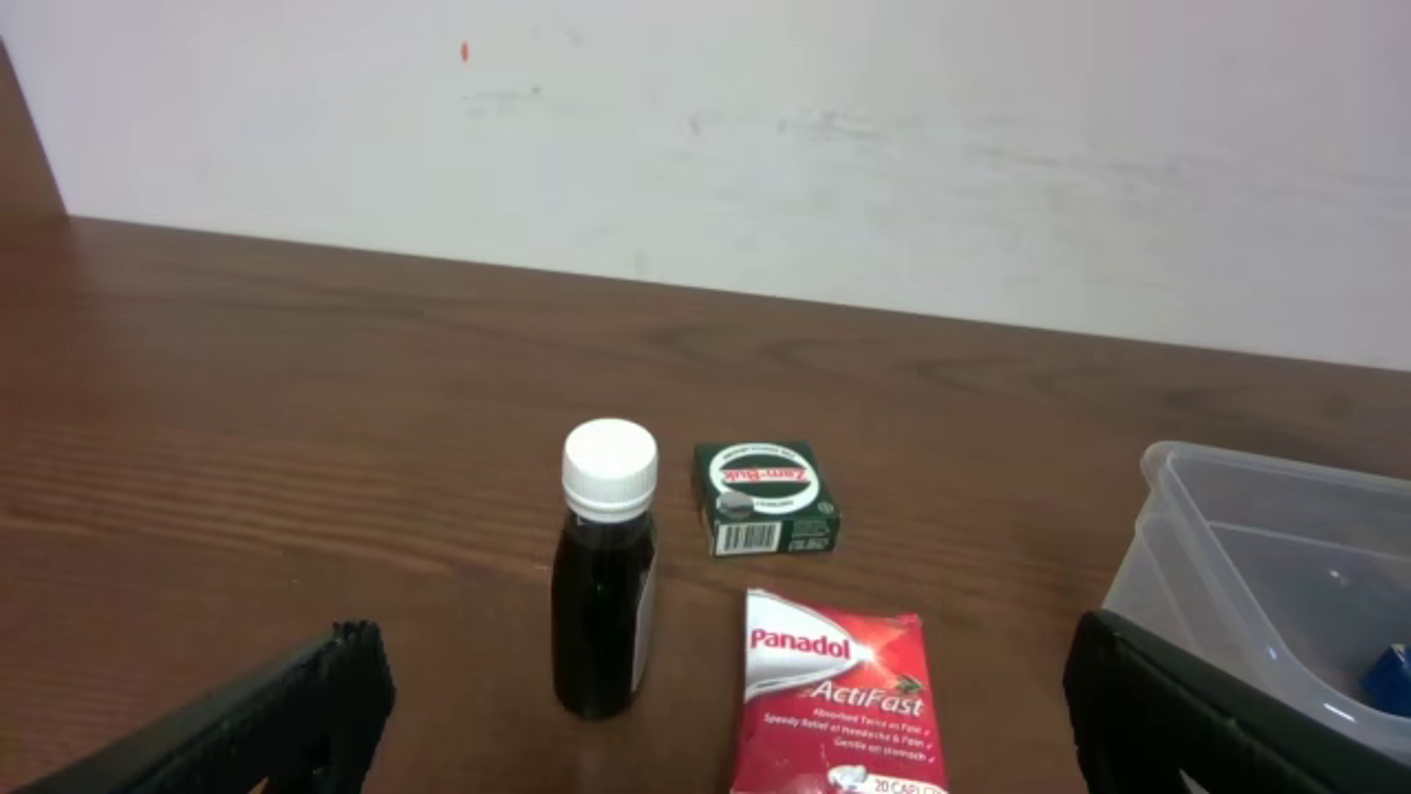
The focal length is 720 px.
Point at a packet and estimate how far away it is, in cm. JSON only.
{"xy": [841, 737], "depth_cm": 23.4}
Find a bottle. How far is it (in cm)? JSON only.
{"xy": [605, 561], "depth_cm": 22.9}
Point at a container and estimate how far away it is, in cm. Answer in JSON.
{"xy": [1266, 565], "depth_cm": 31.3}
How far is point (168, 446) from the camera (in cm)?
37.4
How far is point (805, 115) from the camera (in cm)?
53.2
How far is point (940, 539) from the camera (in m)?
0.374
